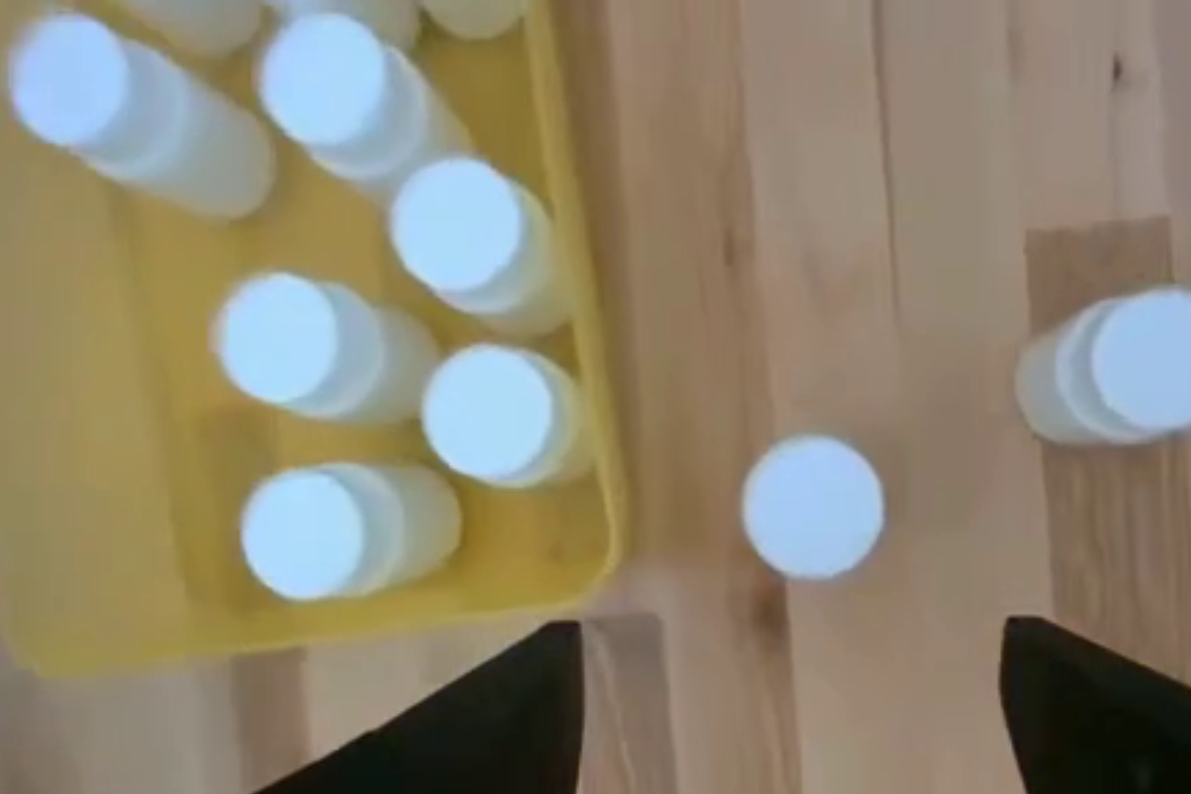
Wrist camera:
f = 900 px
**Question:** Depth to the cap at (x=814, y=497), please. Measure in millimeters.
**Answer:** ~231 mm

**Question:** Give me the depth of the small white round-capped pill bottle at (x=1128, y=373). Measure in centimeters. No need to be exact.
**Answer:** ~22 cm

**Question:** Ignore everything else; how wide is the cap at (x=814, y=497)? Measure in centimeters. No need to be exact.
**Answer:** ~4 cm

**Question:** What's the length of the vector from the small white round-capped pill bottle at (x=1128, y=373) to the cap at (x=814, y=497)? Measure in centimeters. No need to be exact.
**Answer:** ~8 cm

